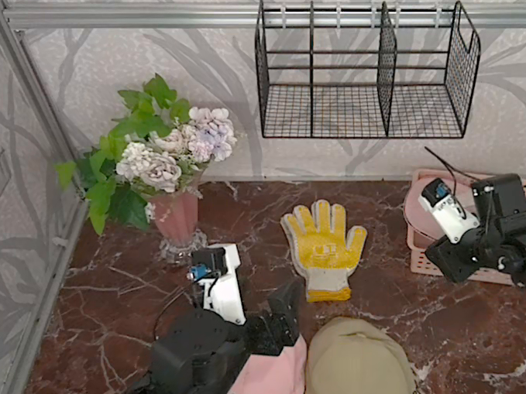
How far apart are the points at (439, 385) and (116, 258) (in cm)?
64.8
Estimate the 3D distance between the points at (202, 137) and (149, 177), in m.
0.11
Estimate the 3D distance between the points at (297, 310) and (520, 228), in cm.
30.2
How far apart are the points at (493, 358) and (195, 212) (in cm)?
58.4
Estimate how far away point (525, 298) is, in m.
1.05
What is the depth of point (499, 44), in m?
1.04
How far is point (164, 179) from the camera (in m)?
0.85
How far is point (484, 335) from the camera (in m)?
0.99
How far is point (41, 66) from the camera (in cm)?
104.3
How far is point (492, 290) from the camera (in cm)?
105.6
